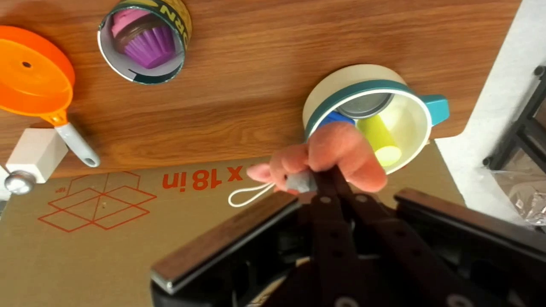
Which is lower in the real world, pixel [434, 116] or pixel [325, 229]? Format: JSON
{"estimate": "pixel [434, 116]"}
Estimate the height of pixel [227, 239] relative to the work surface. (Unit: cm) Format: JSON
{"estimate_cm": 24.0}
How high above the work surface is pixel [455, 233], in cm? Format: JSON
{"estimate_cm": 23.9}
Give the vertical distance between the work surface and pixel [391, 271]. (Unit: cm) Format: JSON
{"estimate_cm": 25.5}
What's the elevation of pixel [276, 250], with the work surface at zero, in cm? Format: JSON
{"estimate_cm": 23.5}
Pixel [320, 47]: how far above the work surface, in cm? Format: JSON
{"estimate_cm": 0.0}
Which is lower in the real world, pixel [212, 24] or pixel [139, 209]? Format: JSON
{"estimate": "pixel [212, 24]"}
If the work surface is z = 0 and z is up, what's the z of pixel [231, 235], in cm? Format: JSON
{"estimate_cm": 23.8}
